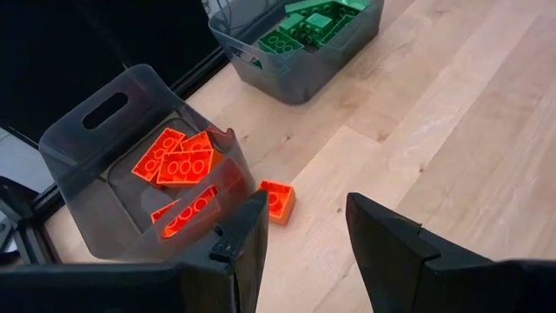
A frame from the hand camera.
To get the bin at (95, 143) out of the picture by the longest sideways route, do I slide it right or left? Right.
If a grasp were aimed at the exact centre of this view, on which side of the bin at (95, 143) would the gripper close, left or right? Right.
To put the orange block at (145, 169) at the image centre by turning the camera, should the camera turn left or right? Left.
